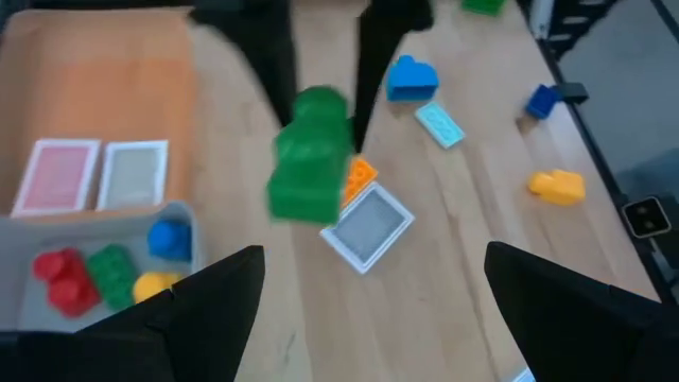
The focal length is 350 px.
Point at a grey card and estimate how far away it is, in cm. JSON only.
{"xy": [366, 227], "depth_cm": 38.7}
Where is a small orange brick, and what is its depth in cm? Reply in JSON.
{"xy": [358, 176], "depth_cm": 40.4}
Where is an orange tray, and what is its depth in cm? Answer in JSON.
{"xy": [101, 97], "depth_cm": 42.6}
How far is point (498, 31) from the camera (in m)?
0.538
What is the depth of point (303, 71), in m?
0.475
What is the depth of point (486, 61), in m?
0.513
